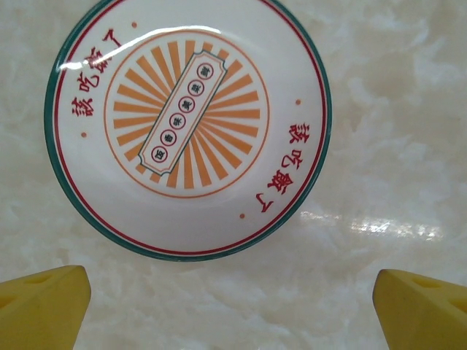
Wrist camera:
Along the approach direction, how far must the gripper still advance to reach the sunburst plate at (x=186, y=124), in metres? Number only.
0.143

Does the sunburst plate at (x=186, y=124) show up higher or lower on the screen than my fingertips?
Higher.

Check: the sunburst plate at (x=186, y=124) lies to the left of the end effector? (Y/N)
Y.

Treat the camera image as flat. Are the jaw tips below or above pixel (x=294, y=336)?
Above.

